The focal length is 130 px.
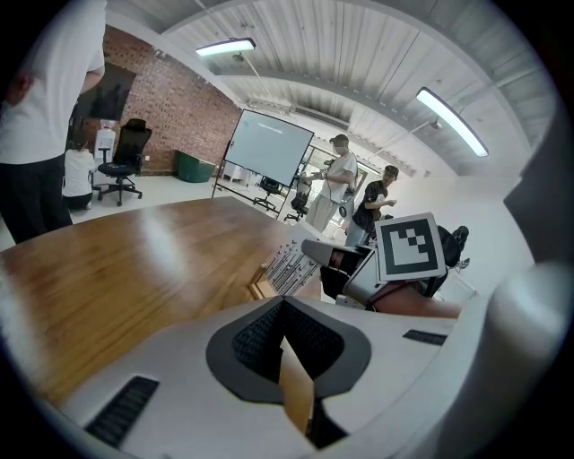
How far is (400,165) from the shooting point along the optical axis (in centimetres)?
325.2

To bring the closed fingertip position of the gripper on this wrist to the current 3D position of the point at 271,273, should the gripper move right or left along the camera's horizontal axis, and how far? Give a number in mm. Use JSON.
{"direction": "left", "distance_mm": 37}

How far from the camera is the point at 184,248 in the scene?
0.953 ft

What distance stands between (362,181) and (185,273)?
19.718ft

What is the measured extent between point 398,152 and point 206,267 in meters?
4.747

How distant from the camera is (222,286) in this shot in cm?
25.9

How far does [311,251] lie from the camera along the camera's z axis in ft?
0.709

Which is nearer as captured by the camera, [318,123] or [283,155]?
[283,155]

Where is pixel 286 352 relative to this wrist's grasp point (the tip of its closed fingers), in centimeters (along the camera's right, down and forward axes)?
(-0.5, 16.4, 7.5)

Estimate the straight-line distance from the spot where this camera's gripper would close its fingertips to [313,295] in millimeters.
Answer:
282

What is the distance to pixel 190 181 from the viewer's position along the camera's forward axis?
2.861m

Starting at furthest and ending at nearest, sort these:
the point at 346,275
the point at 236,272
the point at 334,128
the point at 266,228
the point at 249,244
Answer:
the point at 334,128, the point at 266,228, the point at 249,244, the point at 236,272, the point at 346,275

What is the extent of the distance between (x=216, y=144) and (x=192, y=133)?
3.215 feet

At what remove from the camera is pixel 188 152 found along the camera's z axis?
2.809 meters

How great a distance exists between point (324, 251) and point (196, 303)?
0.238 metres

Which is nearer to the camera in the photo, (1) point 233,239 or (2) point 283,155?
(1) point 233,239

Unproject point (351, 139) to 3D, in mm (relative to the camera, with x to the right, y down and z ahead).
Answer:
(2016, -2679, 3452)

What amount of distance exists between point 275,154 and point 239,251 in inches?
69.97

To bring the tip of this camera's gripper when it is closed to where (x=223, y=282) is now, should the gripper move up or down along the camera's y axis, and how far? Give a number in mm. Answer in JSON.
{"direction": "down", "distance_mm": 68}

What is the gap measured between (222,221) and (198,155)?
3945mm

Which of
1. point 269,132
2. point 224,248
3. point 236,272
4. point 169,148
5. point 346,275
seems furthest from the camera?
point 169,148

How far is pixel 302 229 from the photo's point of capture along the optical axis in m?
0.260

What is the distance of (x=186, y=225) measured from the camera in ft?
1.207

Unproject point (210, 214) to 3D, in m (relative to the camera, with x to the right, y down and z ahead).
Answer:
(-0.290, -0.050, 0.490)

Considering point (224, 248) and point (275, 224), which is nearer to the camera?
point (224, 248)

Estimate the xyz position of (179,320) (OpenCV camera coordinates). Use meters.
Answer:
(-0.166, 0.148, 0.158)

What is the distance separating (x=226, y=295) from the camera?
0.244 m
